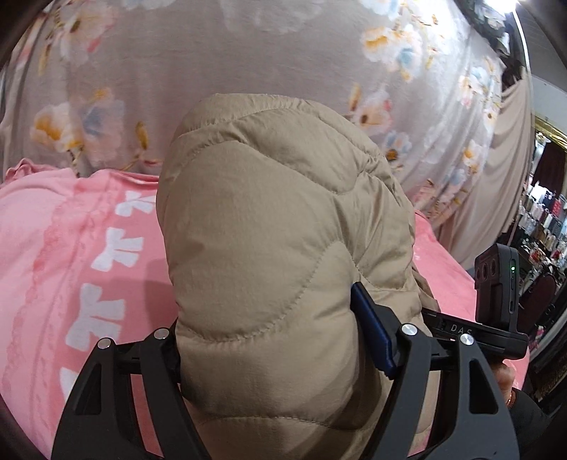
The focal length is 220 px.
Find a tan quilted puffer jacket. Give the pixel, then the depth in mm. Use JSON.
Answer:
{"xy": [269, 248], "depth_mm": 75}

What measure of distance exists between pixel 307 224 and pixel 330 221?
0.047 feet

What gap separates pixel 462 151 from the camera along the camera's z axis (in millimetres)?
690

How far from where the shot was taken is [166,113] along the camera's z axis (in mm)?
381

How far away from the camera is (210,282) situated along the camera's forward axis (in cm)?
7.1

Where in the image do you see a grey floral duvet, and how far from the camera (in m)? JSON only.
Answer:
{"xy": [284, 71], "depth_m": 0.387}

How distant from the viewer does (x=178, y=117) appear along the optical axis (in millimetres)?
398

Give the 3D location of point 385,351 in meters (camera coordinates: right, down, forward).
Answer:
(0.037, 0.045, 0.065)

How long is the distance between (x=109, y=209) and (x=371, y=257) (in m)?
0.47

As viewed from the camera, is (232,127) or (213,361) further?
(232,127)

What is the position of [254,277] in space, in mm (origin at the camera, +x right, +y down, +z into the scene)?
(-10, 16, 71)

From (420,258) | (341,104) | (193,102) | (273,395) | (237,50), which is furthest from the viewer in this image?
(420,258)

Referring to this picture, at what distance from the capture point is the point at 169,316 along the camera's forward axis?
0.797 ft

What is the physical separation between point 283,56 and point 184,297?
0.49 meters

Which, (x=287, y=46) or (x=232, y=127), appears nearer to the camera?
(x=232, y=127)

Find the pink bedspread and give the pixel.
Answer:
(71, 269)

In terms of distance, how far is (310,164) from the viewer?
0.10 meters

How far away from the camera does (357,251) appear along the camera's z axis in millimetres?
106

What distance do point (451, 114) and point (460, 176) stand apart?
11.31 inches

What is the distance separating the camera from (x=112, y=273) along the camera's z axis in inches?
9.95
